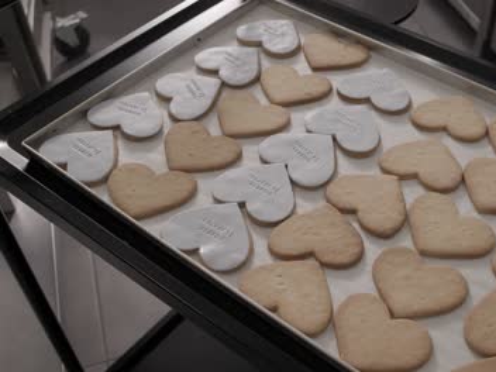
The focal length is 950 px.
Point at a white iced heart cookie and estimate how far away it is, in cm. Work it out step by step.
Pixel: (212, 236)
Edge pixels: (165, 224), (251, 245)
Apparent span = √((251 − 165)² + (245 − 224)²) = 89 px
True span ≈ 7.8 cm
Depth = focal length × true span / apparent span = 950 × 7.8 / 89 = 83.3 cm
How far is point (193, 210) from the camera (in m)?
0.856
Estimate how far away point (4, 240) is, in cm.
91.3
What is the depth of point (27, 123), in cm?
89.5
